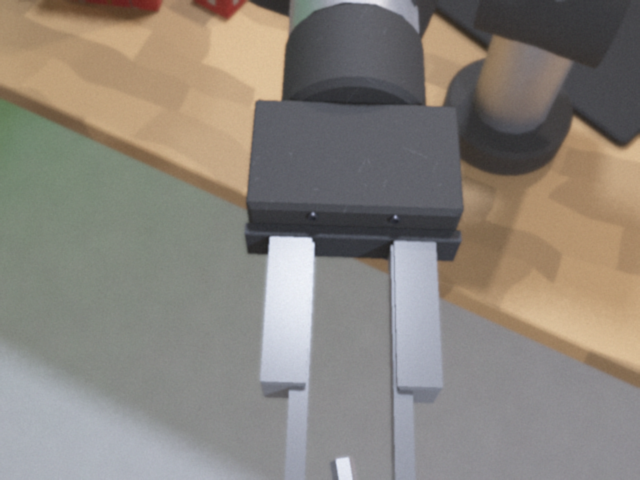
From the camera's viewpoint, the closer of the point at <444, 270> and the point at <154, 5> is the point at <444, 270>.
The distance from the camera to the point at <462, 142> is twenty-five inches.
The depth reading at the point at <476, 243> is twenty-four inches.
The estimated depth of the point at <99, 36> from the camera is twenty-eight inches.
